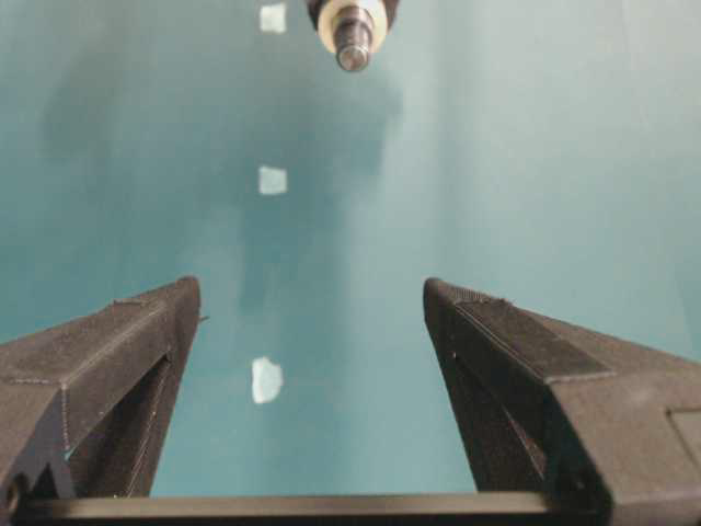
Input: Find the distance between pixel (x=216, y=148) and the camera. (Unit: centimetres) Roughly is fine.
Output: 31 cm.
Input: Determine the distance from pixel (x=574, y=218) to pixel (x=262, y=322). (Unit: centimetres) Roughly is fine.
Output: 15 cm.
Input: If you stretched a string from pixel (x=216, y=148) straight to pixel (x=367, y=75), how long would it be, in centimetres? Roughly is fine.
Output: 8 cm.
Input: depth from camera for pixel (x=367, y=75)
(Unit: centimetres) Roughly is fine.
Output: 33 cm.
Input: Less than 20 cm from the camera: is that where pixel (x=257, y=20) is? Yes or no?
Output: No.
